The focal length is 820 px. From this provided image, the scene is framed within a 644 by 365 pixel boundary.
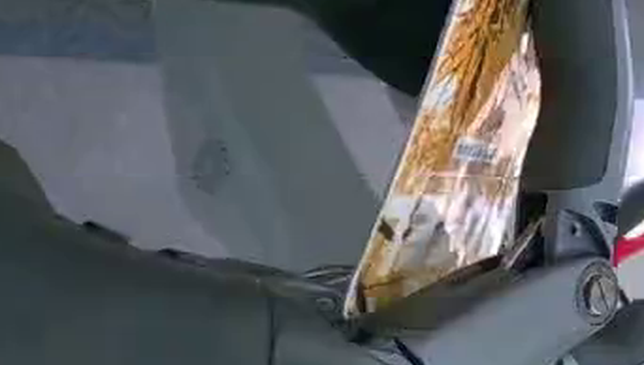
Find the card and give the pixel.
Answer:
(467, 98)

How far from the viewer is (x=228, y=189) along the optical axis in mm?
1337

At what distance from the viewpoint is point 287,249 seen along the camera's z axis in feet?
4.073

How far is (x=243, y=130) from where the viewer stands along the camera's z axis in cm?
129.8

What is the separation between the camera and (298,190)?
1281 millimetres

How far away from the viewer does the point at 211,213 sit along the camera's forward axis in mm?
1376
